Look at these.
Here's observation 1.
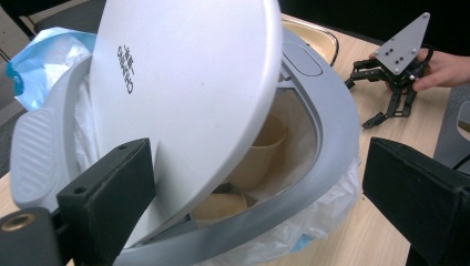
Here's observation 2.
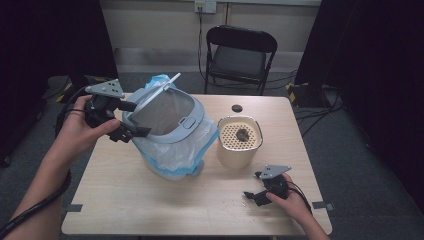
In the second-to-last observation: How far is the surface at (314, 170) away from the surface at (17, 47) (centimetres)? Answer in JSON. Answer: {"result_cm": 160.7}
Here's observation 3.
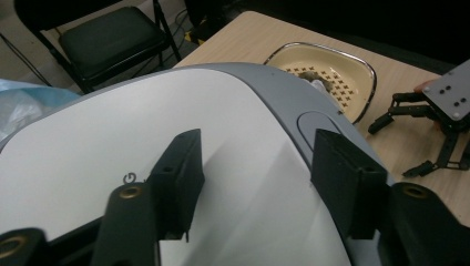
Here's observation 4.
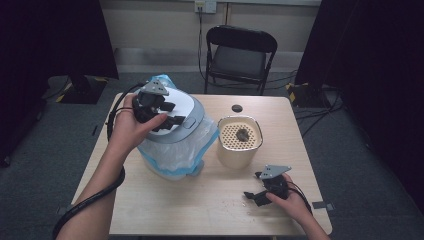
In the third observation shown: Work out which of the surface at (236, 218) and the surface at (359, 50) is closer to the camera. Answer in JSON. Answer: {"result": "surface at (236, 218)"}
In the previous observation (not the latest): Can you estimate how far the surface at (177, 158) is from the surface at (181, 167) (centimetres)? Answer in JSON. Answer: {"result_cm": 0.5}
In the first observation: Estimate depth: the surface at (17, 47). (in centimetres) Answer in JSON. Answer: {"result_cm": 119.2}
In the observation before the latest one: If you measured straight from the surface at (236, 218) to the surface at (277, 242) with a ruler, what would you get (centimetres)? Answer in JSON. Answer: {"result_cm": 1.6}
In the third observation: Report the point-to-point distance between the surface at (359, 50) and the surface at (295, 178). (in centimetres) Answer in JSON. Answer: {"result_cm": 55.3}
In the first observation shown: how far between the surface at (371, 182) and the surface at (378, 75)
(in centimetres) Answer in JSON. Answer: {"result_cm": 41.7}
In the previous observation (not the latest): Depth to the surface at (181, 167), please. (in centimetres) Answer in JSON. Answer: {"result_cm": 7.2}
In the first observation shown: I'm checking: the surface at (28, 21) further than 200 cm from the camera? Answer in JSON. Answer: {"result": false}
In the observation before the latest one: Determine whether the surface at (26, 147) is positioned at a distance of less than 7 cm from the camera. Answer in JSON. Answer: {"result": false}
